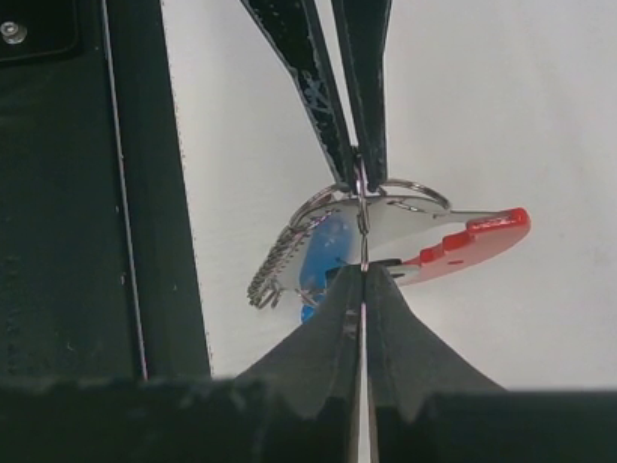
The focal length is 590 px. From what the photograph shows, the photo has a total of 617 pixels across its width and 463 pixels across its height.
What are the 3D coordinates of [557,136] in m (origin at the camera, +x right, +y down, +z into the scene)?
(0.153, -0.059, 0.346)

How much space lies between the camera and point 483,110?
0.351 meters

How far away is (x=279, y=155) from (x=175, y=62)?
0.089 metres

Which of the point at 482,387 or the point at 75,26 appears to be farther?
the point at 75,26

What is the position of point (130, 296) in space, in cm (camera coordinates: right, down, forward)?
(-9.5, 3.5, 32.8)

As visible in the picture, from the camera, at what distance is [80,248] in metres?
0.332

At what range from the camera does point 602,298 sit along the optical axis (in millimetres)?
321

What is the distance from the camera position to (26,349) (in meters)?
0.320

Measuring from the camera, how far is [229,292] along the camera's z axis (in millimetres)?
327

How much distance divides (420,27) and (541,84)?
0.085 meters

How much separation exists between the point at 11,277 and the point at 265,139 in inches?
6.12

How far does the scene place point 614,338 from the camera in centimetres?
31.5

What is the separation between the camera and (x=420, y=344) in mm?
94

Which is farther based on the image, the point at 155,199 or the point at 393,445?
the point at 155,199

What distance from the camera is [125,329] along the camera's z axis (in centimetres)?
32.2

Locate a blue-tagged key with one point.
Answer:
(327,257)

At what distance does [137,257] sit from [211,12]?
0.526 ft

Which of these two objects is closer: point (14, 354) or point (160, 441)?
point (160, 441)
